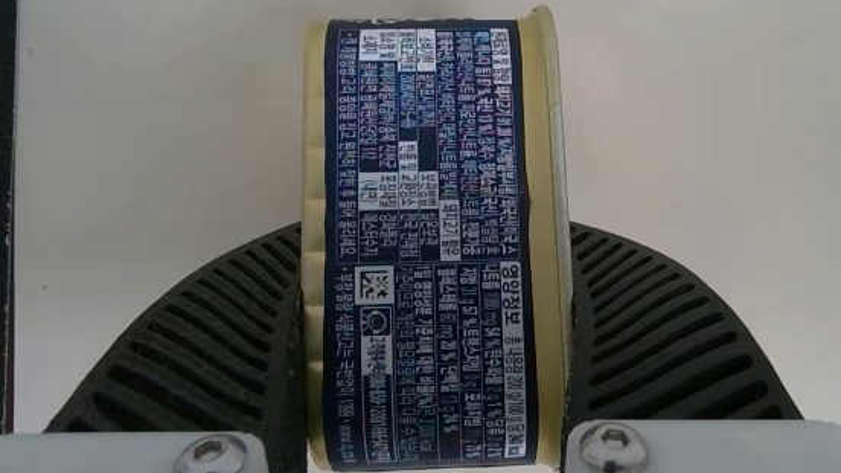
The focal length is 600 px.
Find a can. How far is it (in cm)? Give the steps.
Pixel: (438, 264)
Edges: (430, 19), (440, 466)
Size in the image = √((440 - 430)² + (466 - 19)²) = 447 px
Real size ≈ 7.8 cm
Depth = focal length × real size / size in the image = 600 × 7.8 / 447 = 10.5 cm
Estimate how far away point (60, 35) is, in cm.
16.2
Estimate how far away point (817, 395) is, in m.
0.199
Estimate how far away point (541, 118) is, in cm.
10.6
